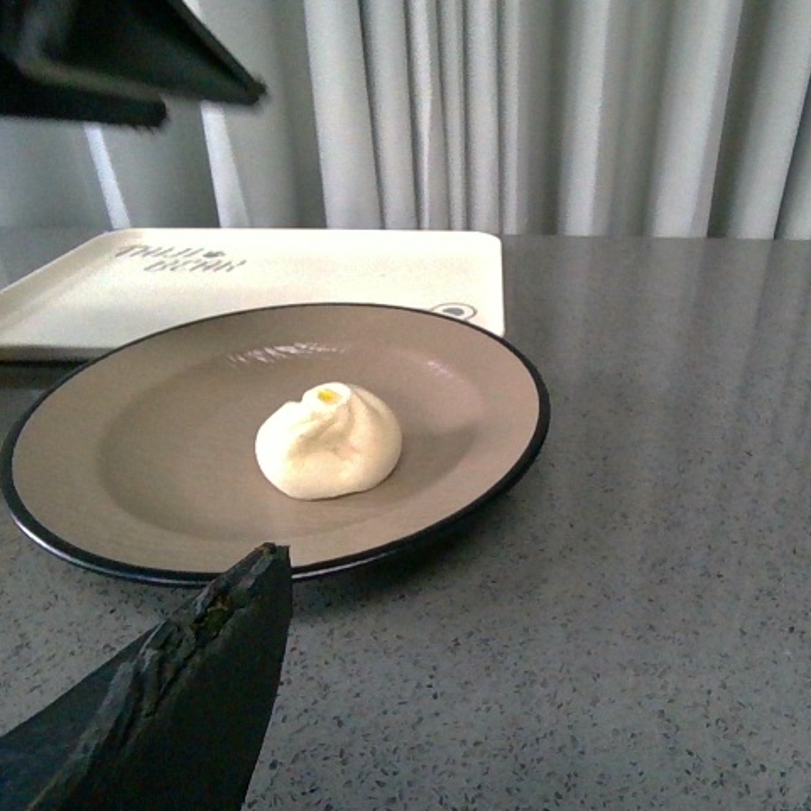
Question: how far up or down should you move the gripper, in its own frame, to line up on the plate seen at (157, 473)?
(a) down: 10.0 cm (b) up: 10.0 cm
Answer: (a) down: 10.0 cm

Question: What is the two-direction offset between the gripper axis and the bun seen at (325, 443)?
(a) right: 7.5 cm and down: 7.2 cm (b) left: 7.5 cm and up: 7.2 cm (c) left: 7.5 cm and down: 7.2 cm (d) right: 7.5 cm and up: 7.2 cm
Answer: (c) left: 7.5 cm and down: 7.2 cm

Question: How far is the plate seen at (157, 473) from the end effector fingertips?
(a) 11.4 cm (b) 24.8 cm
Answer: (b) 24.8 cm

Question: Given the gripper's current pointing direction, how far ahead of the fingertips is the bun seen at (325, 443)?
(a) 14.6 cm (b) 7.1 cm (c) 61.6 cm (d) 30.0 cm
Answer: (a) 14.6 cm

